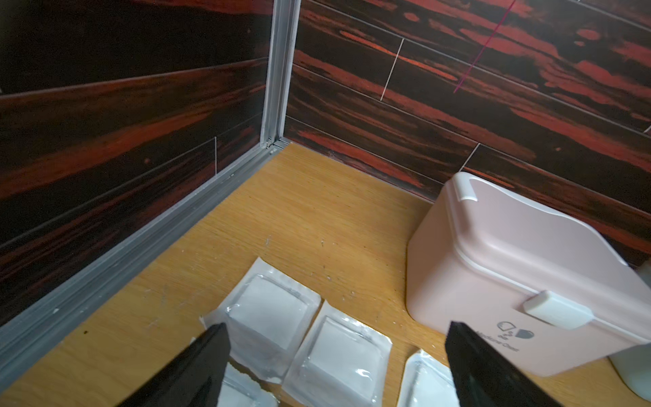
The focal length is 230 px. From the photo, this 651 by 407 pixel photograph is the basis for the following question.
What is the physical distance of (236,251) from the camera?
0.307 m

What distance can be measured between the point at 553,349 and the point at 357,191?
0.358m

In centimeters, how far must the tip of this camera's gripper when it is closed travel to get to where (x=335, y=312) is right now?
20.1

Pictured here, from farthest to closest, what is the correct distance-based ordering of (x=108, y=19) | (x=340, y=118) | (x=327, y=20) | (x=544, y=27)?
(x=340, y=118), (x=327, y=20), (x=544, y=27), (x=108, y=19)

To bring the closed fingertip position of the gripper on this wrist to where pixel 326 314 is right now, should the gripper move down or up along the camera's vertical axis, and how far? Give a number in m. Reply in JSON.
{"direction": "down", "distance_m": 0.073}

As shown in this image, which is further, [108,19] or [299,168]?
[299,168]

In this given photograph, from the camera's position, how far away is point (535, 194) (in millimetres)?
500

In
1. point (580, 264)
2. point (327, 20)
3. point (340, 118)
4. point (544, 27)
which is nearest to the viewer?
point (580, 264)

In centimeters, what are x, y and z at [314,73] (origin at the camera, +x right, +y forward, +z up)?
(-4.2, 50.5, 27.5)

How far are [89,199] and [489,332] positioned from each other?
18.92 inches

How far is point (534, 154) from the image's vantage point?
0.459 metres

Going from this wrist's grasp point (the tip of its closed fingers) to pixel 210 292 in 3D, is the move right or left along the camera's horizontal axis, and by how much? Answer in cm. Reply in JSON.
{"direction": "left", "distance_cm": 14.0}

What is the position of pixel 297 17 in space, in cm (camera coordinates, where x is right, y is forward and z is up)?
(-7.1, 45.6, 35.4)

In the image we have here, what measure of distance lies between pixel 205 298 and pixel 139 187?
17.7 centimetres

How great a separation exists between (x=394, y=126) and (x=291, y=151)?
23.9 cm

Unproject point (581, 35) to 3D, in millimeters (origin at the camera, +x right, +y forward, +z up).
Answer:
(385, 354, 250)

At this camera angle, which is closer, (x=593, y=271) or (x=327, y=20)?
(x=593, y=271)

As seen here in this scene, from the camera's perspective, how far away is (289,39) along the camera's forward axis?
477 millimetres

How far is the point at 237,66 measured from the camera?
0.403 metres

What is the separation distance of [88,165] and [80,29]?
0.389ft

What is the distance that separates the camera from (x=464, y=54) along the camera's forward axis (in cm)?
40.8

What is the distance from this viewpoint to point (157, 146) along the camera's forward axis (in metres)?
0.310

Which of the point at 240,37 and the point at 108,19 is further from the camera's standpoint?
the point at 240,37

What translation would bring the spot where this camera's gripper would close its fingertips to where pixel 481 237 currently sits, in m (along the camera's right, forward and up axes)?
(0.147, 0.131, 0.021)

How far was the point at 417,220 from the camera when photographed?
478mm

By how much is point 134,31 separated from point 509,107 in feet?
1.868

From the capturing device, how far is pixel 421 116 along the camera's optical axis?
48.2 centimetres
